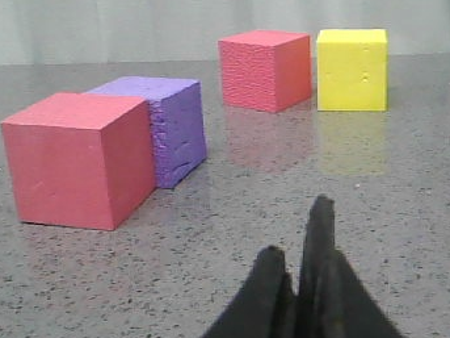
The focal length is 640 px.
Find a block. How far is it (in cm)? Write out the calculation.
Pixel: (78, 147)
Edge pixels: (8, 161), (152, 161)
Size in the image = 152 - 8 = 144 px
True size ≈ 8.1 cm
Depth = focal length × true size / size in the image = 640 × 8.1 / 144 = 36.0 cm
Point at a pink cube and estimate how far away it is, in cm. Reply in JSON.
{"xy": [264, 65], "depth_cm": 55.7}
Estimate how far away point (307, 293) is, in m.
0.107
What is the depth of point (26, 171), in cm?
36.2
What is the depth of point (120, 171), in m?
0.365
